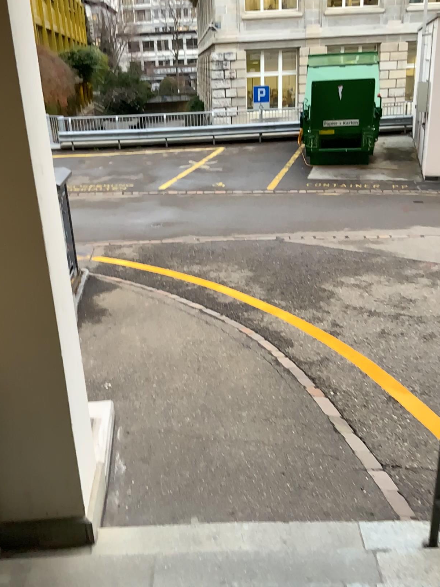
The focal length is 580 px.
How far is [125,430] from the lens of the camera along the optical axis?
3.99m

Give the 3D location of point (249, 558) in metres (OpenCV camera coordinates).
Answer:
(0.13, 1.15, 2.55)

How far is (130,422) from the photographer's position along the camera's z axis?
13.3 ft

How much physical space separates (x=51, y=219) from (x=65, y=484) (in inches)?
51.5

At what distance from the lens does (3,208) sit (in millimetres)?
2299

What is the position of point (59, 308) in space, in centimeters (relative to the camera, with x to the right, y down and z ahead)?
(-70, 7, 251)

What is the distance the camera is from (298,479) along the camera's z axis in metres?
3.40

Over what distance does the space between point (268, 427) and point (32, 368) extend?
189 cm

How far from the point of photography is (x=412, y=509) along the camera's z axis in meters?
3.19

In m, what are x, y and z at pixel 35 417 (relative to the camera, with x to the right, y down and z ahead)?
(-0.85, 0.57, 2.67)

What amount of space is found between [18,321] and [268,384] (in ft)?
8.02

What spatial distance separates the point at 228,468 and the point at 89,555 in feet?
3.65

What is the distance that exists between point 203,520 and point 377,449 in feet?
4.21

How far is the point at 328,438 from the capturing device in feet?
12.5

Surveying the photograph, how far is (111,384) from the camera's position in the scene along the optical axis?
4.56 meters

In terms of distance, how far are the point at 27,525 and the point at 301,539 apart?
1344mm

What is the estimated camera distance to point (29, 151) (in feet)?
7.57

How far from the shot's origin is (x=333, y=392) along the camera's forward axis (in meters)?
4.36
